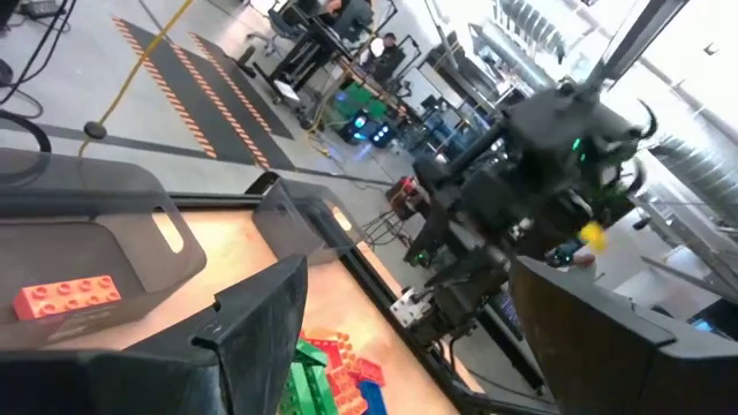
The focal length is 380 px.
Moving straight from the camera at a steady speed, which of the green block seen at <321, 390> or the orange brick seen at <42, 300> would be reached later?
the green block
If this scene were split into depth-ordered layers for compositing, would the layer for the green block seen at <321, 390> sit below the layer for the orange brick seen at <42, 300>?
yes
In a left-right flipped copy of this picture, which side would the green block seen at <321, 390> be on relative to the orange brick seen at <42, 300>, left or right?
left
From the camera's view, which side of the green block seen at <321, 390> should I push, right or left, to slide it away from the orange brick seen at <42, 300>?
left
